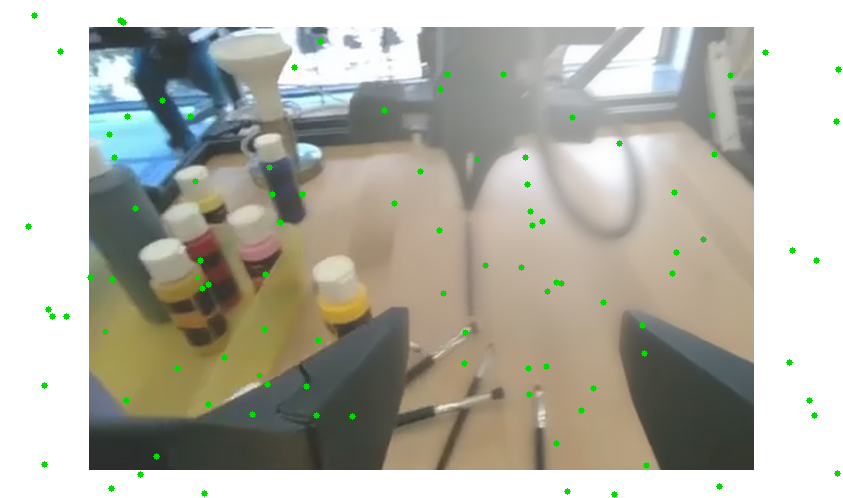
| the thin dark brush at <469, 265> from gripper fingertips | 0.357 metres. |
